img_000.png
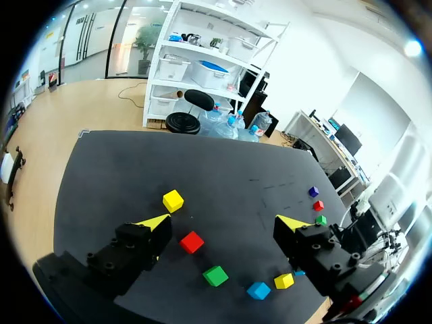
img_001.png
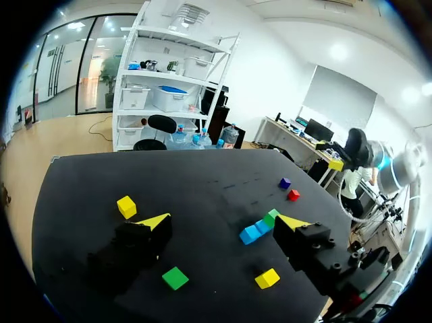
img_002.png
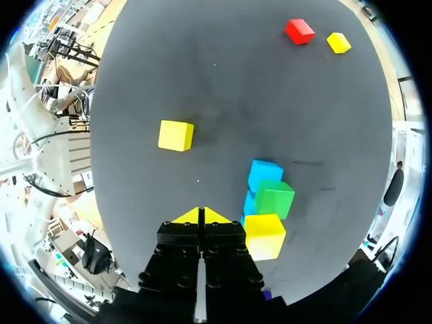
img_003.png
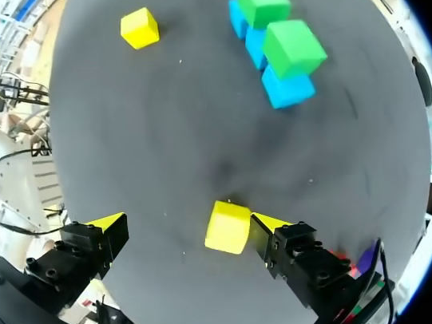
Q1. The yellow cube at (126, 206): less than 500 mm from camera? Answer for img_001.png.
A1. Yep

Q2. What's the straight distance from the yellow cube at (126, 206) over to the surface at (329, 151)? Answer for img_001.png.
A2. The Euclidean distance from the yellow cube at (126, 206) to the surface at (329, 151) measures 2890 mm.

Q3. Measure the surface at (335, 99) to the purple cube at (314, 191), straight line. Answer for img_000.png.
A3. The purple cube at (314, 191) lies at a distance from the surface at (335, 99) of about 3101 mm.

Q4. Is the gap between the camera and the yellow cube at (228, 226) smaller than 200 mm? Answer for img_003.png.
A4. Yep

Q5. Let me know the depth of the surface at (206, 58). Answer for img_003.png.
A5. The distance from the camera to the surface at (206, 58) is 134 mm.

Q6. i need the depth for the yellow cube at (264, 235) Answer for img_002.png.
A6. The camera sees the yellow cube at (264, 235) at a depth of 86 mm.

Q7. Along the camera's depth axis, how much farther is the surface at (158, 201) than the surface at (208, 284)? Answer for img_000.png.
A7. Measured from the camera, the surface at (158, 201) sits behind the surface at (208, 284) by 73 mm.

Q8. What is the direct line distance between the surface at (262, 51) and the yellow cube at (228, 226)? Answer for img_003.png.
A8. The real-world distance between the surface at (262, 51) and the yellow cube at (228, 226) is approximately 129 mm.

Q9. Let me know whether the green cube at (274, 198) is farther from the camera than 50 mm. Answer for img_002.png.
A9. Yep

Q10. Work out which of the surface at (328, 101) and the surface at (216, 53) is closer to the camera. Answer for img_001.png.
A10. Comparing how far the surface at (328, 101) and the surface at (216, 53) are from the camera, the nearer is the surface at (216, 53).

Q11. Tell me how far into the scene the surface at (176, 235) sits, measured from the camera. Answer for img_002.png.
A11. The depth at the surface at (176, 235) is 68 mm.

